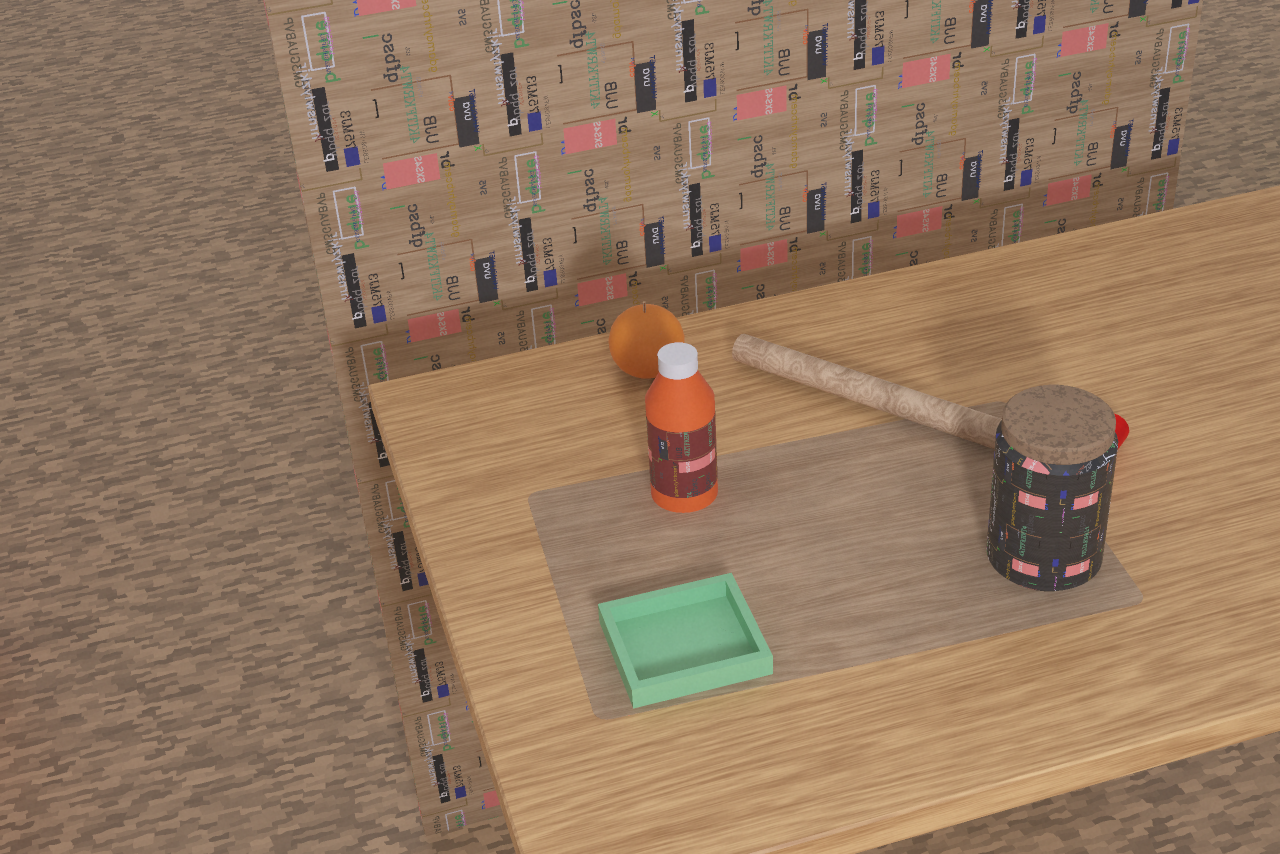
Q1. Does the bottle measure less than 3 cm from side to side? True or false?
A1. False.

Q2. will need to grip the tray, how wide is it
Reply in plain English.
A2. Around 11 cm, I'd say.

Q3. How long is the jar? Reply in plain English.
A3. About 15 cm.

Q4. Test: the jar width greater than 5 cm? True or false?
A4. True.

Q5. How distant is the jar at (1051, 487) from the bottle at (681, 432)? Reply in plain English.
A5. Around 28 cm, point to point.

